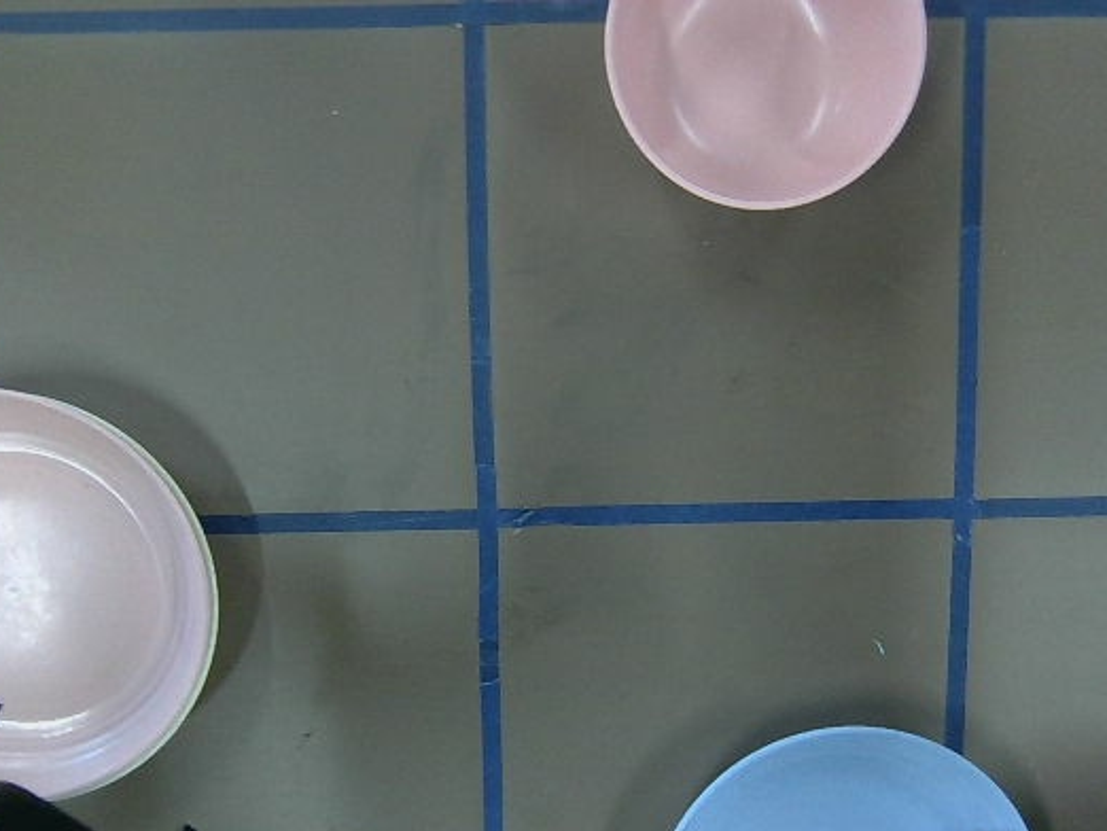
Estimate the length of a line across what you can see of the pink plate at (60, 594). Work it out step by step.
Physical span ≈ 19.5 cm
Edge pixels: (59, 403), (59, 796)
Span in the image = 796 - 403 = 393 px
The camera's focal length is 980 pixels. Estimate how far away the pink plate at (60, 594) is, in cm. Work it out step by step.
Depth = focal length * physical span / span in the image = 980 * 19.5 / 393 = 48.6 cm
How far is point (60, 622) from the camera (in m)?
0.489
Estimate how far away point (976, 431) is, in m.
0.492
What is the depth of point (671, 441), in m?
0.489
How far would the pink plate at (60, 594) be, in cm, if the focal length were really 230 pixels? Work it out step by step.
Depth = focal length * physical span / span in the image = 230 * 19.5 / 393 = 11.4 cm
